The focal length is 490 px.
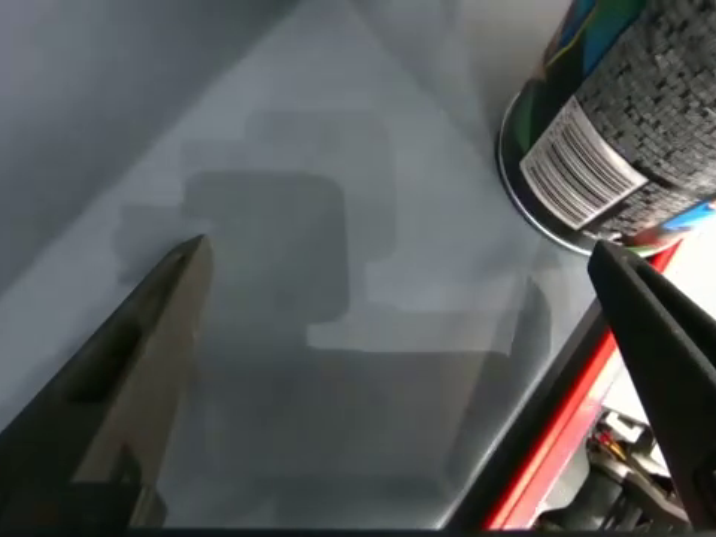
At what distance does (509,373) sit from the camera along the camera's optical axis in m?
0.138

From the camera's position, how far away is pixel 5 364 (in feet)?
0.457

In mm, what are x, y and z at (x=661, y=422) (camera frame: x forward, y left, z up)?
(95, -61, -31)

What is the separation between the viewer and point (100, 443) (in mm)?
72

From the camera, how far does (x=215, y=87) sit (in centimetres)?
16.5

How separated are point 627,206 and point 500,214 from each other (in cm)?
4.4

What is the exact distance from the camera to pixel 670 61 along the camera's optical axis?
0.083 m

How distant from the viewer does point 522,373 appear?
5.44 inches

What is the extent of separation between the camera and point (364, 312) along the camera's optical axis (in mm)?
143

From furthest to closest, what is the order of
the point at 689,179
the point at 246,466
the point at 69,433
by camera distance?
the point at 246,466, the point at 689,179, the point at 69,433

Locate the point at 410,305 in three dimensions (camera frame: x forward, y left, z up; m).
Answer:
(0.143, -0.016, -0.011)

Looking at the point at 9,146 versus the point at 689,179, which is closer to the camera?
the point at 689,179

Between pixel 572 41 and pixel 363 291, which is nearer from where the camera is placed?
pixel 572 41

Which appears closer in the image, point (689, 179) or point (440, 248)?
point (689, 179)

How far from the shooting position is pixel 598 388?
0.453 feet

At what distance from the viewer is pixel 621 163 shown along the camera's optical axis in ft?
0.337

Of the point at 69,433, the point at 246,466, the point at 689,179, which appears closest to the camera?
the point at 69,433

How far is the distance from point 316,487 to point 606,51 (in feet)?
0.403

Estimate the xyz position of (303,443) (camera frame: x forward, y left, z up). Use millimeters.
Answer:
(133, 15, -48)

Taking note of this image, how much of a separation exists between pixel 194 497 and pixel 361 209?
0.309 feet

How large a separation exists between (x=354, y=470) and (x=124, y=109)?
0.447 feet

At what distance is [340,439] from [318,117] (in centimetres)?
10.2
